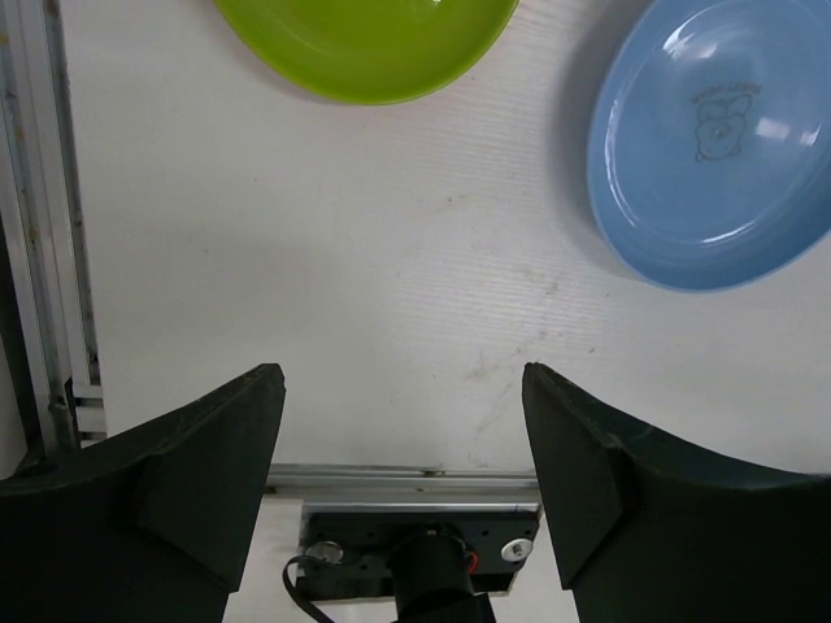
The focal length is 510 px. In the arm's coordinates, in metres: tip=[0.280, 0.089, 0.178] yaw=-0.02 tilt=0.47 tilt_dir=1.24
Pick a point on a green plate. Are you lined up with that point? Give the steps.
Green plate: pixel (351, 51)
Spot straight below the gripper: (364, 224)
Offset right in the image ≈ -0.003 m
Offset up in the image ≈ 0.090 m
Image right, in the arm's axes = (cos(yaw), sin(yaw)) = (cos(-0.02), sin(-0.02)) = (1.000, -0.020)
Image up, in the arm's axes = (-sin(yaw), cos(yaw)) = (0.020, 1.000)
Move = offset right × image right + offset up × image up = -0.003 × (1.000, -0.020) + 0.090 × (0.020, 1.000) = (-0.001, 0.090) m
New position = tip + move = (0.280, 0.089) + (-0.001, 0.090) = (0.279, 0.179) m
Distance to move = √((-0.001)² + 0.090²) = 0.090 m
Lined up (within 0.02 m)? 0.090 ≥ 0.02, so no
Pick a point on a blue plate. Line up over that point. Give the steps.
Blue plate: pixel (710, 162)
Spot straight below the gripper: (364, 224)
Offset right in the image ≈ 0.214 m
Offset up in the image ≈ 0.030 m
Image right, in the arm's axes = (cos(yaw), sin(yaw)) = (cos(-0.02), sin(-0.02)) = (1.000, -0.020)
Image up, in the arm's axes = (-sin(yaw), cos(yaw)) = (0.020, 1.000)
Move = offset right × image right + offset up × image up = 0.214 × (1.000, -0.020) + 0.030 × (0.020, 1.000) = (0.215, 0.026) m
New position = tip + move = (0.280, 0.089) + (0.215, 0.026) = (0.495, 0.115) m
Distance to move = √(0.215² + 0.026²) = 0.217 m
Already lined up (within 0.02 m)? 0.217 ≥ 0.02, so no
